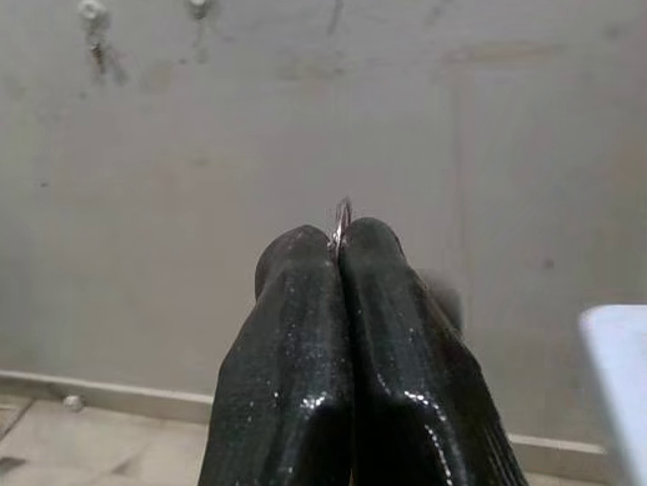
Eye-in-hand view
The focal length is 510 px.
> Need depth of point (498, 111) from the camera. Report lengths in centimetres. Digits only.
79
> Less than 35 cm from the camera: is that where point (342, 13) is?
no
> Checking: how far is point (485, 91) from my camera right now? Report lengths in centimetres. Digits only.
78
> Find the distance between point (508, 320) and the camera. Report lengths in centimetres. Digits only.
92
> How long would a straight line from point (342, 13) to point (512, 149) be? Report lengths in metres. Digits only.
0.34
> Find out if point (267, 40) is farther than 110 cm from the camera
no
